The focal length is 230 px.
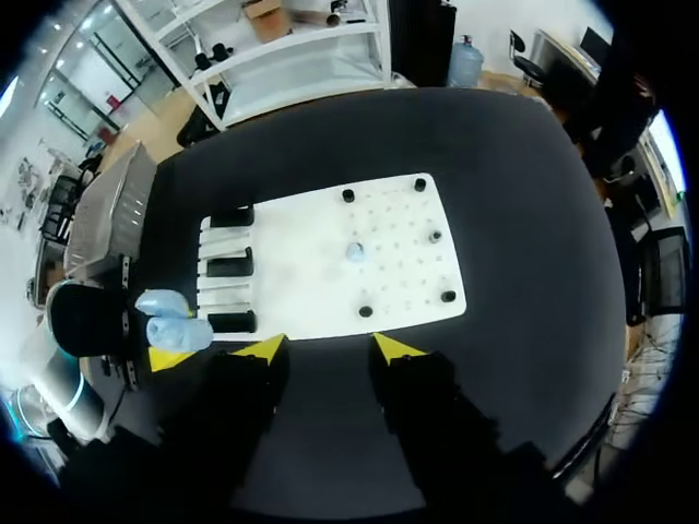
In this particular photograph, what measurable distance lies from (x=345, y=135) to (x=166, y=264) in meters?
0.316

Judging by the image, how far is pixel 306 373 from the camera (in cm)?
20.7

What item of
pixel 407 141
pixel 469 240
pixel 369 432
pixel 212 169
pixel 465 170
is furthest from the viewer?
pixel 212 169

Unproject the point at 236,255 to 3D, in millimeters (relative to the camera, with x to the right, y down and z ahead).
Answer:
(-115, 1, 250)

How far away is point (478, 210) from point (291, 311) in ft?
0.770

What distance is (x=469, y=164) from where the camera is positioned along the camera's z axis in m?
0.243

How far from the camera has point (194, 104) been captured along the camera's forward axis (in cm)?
167.7

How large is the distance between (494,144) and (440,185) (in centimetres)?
13.0

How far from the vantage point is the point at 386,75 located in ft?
3.436

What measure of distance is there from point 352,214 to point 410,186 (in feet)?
0.242

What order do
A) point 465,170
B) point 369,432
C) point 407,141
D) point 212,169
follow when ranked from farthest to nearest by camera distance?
point 212,169, point 407,141, point 465,170, point 369,432

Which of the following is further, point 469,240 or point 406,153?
point 406,153

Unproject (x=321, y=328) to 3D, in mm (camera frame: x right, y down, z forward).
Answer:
(-14, 71, 215)

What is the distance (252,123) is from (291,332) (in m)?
0.329

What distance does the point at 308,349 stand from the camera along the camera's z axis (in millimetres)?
214

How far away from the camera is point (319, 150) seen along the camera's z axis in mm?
280

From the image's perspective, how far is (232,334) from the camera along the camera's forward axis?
227 millimetres

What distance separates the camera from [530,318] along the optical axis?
0.182 meters

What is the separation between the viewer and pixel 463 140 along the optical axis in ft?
0.833

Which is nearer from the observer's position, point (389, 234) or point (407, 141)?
point (389, 234)

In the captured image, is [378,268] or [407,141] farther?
[407,141]

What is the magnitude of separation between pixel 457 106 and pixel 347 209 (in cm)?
26.1

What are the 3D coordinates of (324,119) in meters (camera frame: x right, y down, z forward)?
(-0.016, -0.198, 0.297)
